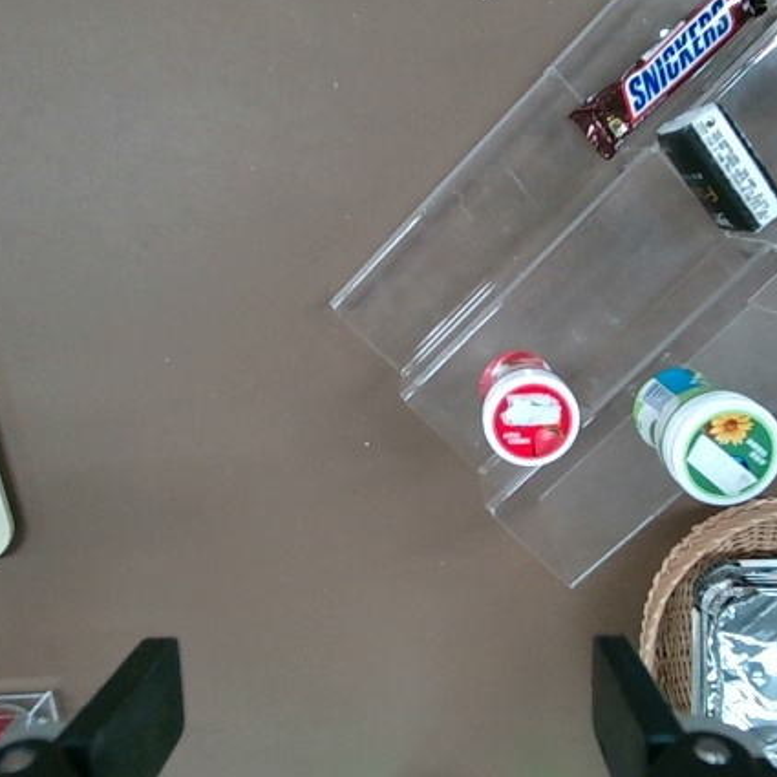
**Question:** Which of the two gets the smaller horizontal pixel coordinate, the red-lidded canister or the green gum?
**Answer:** The red-lidded canister.

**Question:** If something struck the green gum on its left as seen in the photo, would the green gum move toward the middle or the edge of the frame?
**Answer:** The edge.

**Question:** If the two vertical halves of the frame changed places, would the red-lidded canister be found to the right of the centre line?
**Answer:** No.

